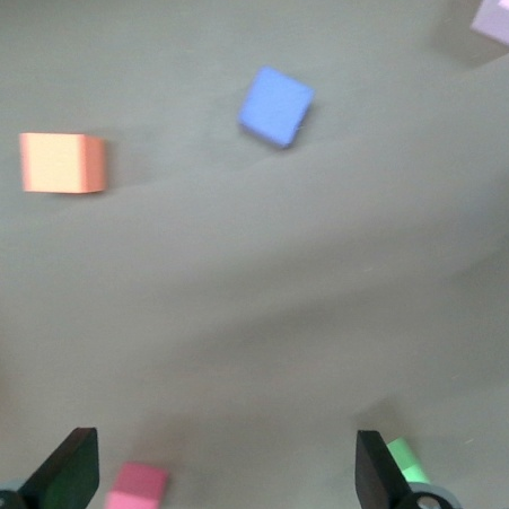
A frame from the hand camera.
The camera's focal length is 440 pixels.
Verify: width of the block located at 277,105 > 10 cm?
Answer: No
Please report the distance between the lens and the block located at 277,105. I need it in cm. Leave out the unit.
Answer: 43.6
